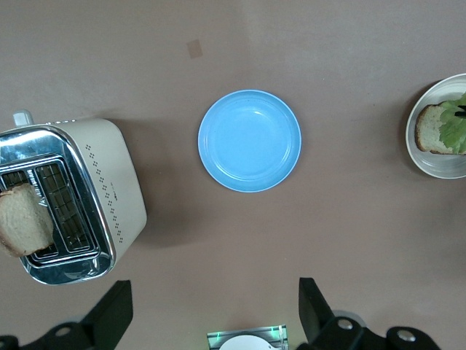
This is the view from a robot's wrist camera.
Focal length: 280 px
(1) The toaster @ <76, 163>: nearer than 0.13m to the end effector's fingertips?
Solution: No
(2) Work out how far the blue plate @ <250, 134> is from the camera's viewpoint.
Solution: Approx. 0.551m
(3) Determine the lateral and vertical displacement of the end effector required to align it with the blue plate @ <250, 134> in the gripper's frame.
Solution: Right by 0.038m / up by 0.112m
(4) Measure the gap from the fingertips to the bread @ <26, 225>.
Solution: Approx. 0.381m
